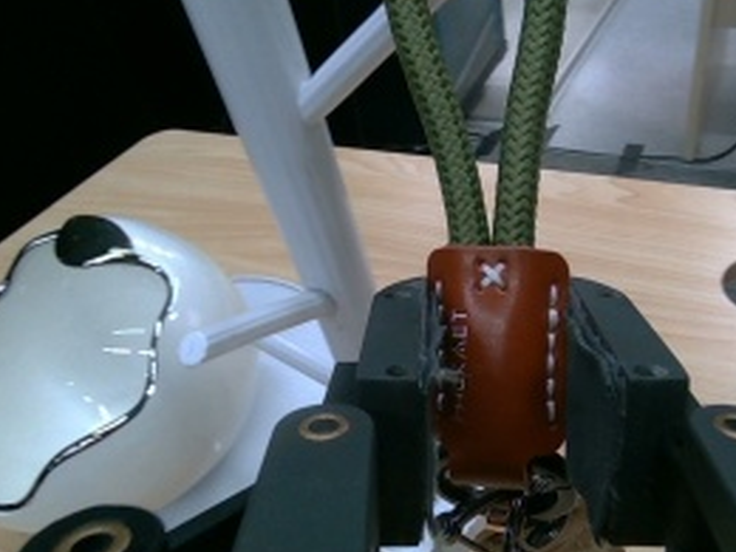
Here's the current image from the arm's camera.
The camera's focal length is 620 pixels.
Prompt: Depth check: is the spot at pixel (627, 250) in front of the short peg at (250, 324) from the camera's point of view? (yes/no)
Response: No.

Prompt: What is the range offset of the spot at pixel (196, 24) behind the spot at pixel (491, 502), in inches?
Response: Approximately 1.5in.

